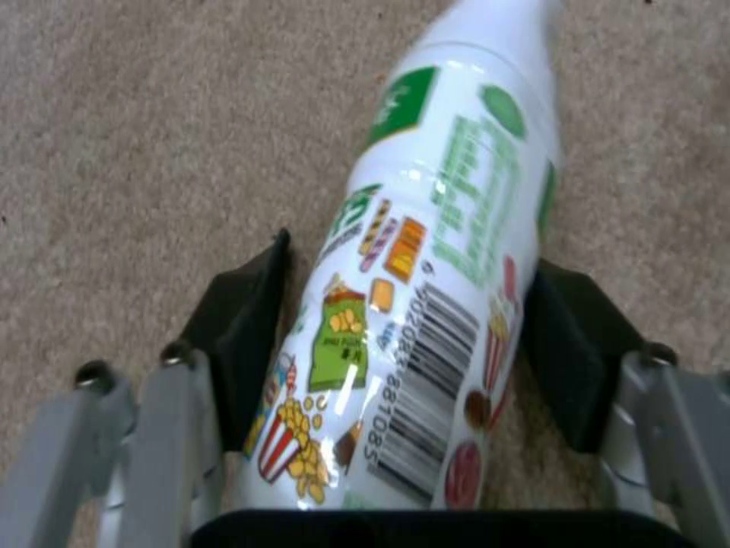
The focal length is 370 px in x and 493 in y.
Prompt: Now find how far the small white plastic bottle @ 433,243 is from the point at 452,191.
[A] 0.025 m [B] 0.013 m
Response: [B] 0.013 m

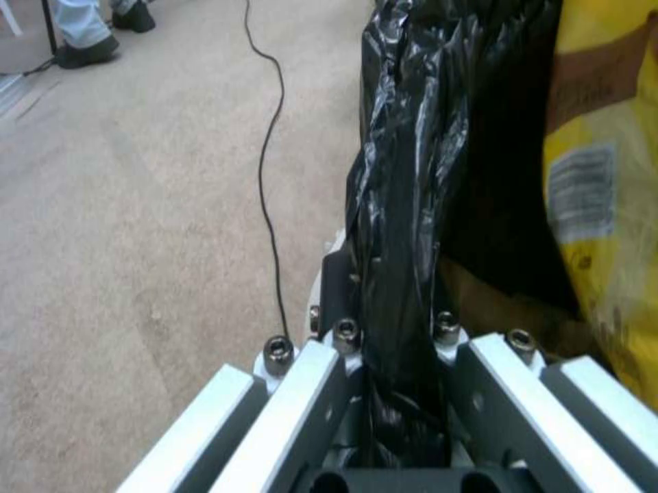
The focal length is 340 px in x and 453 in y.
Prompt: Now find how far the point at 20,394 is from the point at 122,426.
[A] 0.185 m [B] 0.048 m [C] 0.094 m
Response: [A] 0.185 m

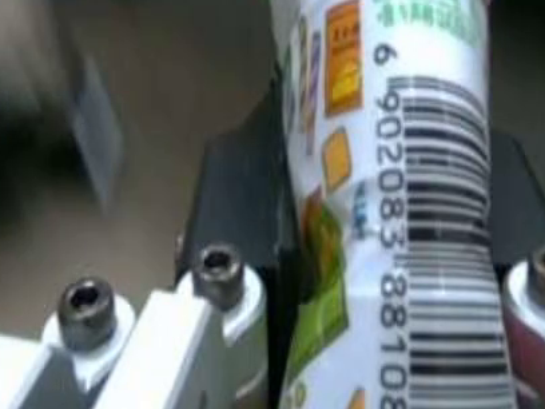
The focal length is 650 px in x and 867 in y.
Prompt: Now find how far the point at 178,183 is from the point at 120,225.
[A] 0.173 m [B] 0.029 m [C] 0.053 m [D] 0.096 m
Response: [C] 0.053 m

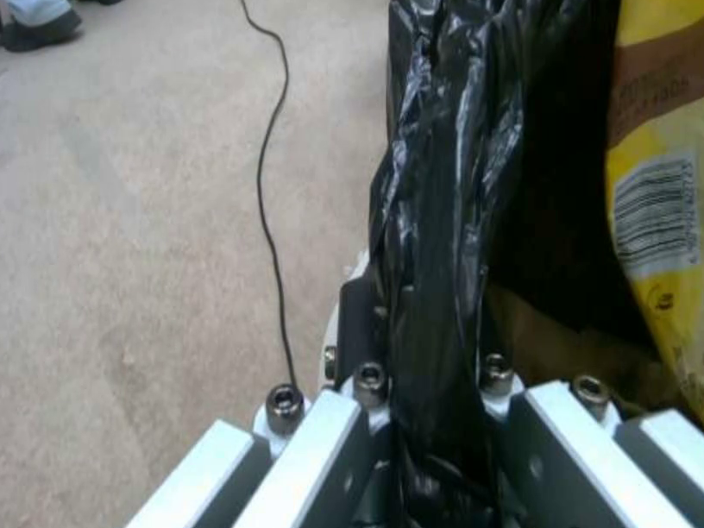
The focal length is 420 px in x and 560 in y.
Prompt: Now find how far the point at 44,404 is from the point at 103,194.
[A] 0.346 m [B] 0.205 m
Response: [A] 0.346 m

